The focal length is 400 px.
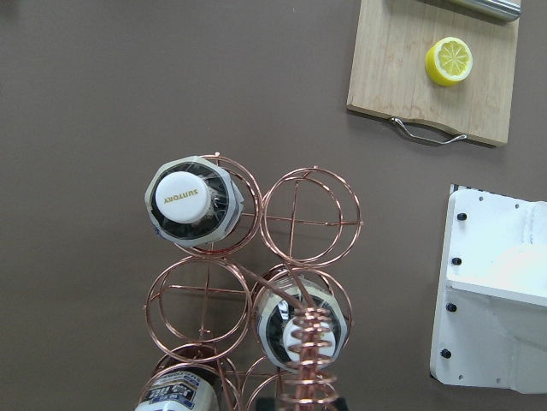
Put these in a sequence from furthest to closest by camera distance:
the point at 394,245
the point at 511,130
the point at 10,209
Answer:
the point at 511,130 → the point at 394,245 → the point at 10,209

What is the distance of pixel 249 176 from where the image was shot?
47.8cm

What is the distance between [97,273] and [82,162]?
0.412 ft

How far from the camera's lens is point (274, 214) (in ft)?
1.60

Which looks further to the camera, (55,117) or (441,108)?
(441,108)

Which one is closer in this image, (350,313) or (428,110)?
(350,313)

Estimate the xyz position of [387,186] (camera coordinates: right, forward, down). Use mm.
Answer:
(150, 524, -28)

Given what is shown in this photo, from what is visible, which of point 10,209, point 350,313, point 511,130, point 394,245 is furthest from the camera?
point 511,130

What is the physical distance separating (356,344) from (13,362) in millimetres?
391

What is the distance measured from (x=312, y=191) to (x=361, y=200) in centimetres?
6.8

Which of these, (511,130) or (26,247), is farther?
(511,130)

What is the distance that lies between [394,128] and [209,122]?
9.59 inches

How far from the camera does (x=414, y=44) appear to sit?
0.53 metres

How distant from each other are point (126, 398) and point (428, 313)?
0.39 meters

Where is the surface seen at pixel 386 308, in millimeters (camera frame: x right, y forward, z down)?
(146, 514, 130)

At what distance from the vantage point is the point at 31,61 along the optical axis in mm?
440

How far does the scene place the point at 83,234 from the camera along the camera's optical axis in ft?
1.45

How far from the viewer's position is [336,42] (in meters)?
0.52

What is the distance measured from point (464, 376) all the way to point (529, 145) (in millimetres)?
339

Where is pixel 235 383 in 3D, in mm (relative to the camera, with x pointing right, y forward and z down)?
(-45, 462, 204)

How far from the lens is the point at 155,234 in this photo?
458 millimetres

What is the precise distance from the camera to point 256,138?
0.49m

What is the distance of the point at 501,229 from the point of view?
0.54 meters
